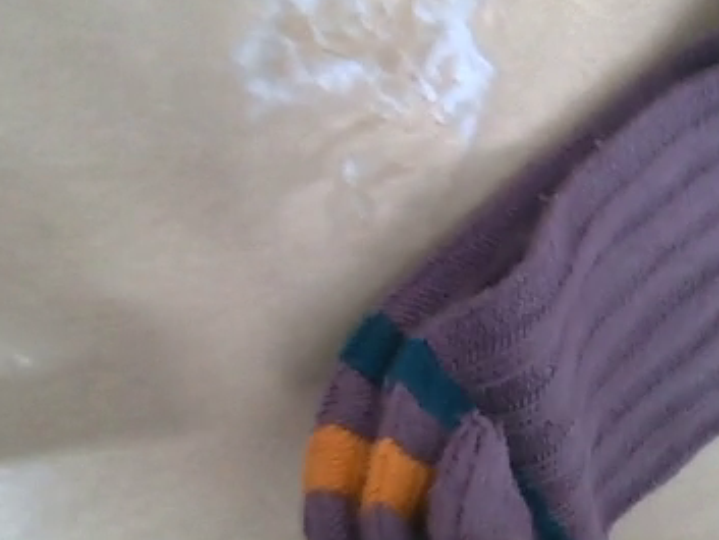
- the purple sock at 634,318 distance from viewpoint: 15.3cm.
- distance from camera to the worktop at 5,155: 9.2cm.
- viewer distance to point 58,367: 10.3cm.
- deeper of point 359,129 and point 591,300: Point 591,300.
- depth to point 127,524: 11.6cm.
